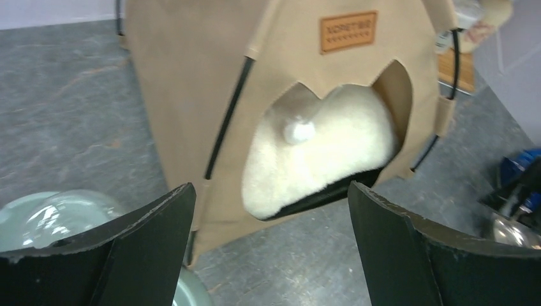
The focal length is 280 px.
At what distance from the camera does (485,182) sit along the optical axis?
55.6cm

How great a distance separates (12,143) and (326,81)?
0.456 meters

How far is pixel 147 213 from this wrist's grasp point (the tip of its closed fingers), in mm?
68

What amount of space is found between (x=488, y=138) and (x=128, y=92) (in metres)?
0.744

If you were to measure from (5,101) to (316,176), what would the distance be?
487 millimetres

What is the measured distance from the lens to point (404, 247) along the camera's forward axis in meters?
0.085

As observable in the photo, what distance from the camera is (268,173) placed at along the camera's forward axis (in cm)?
35.9

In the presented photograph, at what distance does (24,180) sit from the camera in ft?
1.255

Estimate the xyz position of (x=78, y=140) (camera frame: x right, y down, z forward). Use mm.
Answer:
(-303, -20, 420)

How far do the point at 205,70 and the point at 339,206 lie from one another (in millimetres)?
320

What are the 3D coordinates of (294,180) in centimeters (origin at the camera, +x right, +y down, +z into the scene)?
(2.7, 3.6, 38.0)

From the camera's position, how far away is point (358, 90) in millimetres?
407

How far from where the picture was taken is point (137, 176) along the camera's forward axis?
1.368ft

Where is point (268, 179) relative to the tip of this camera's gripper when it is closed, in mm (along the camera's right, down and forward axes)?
(-7, 15, 210)

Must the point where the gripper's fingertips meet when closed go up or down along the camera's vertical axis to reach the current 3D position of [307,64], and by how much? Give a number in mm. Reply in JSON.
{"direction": "up", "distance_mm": 96}

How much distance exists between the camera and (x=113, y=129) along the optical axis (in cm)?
43.8

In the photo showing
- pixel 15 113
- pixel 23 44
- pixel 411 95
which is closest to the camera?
pixel 411 95

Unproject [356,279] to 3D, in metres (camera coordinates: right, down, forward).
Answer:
(0.126, 0.195, 0.424)

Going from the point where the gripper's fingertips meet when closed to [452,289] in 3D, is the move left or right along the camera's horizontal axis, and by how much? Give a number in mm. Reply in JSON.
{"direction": "right", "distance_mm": 43}

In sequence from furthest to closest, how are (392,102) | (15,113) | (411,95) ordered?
(15,113) → (392,102) → (411,95)

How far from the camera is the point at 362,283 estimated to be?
424mm

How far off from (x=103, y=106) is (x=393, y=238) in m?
0.492

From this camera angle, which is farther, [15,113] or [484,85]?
[484,85]

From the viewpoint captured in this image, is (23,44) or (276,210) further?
(23,44)

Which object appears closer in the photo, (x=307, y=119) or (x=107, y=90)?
(x=307, y=119)

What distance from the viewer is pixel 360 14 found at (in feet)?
0.823

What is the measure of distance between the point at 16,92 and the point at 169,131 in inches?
11.34
